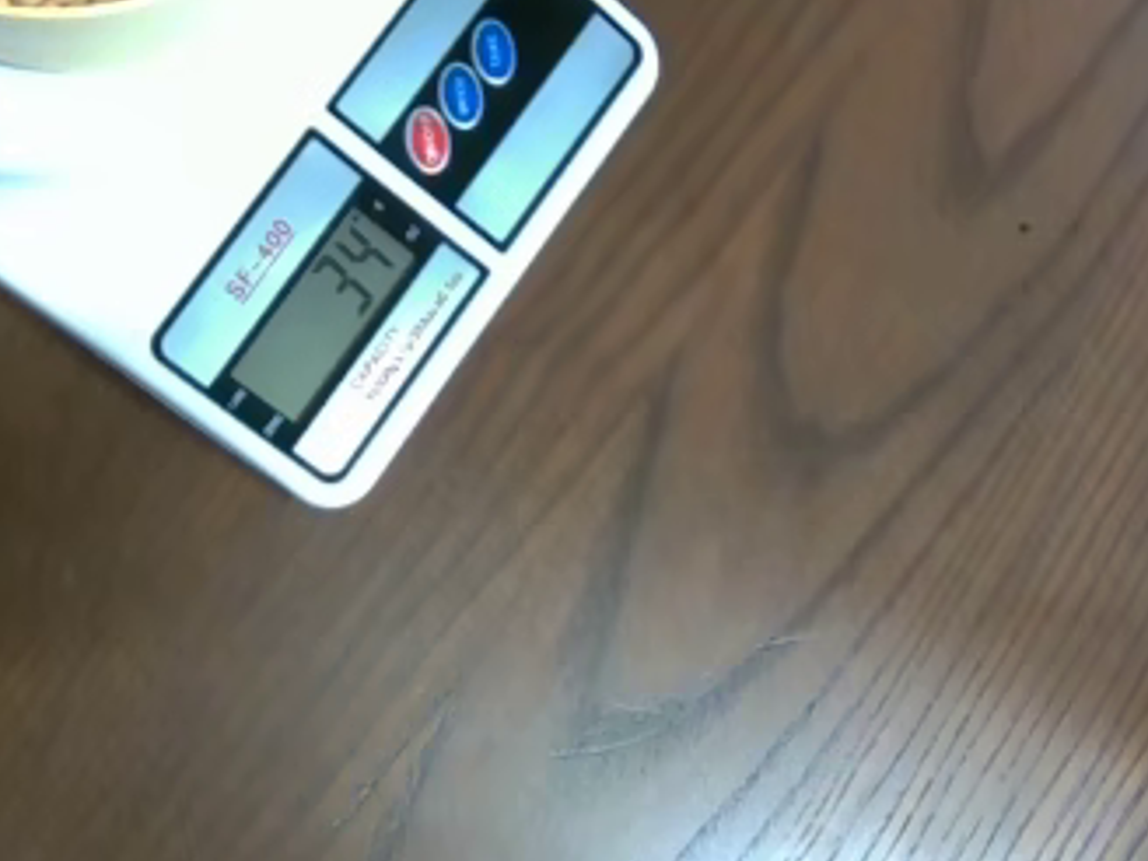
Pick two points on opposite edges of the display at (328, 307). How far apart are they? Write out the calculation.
True span ≈ 5.1 cm
Edges: (260, 398), (384, 233)
Span in the image = √((384 − 260)² + (398 − 233)²) = 206 px
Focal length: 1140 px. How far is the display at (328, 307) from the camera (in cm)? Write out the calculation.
Depth = focal length × true span / span in the image = 1140 × 5.1 / 206 = 28.2 cm
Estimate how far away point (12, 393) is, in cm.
28.2
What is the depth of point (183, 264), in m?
0.267
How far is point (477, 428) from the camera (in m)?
0.298
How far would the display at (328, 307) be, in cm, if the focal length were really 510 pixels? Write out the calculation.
Depth = focal length × true span / span in the image = 510 × 5.1 / 206 = 12.6 cm
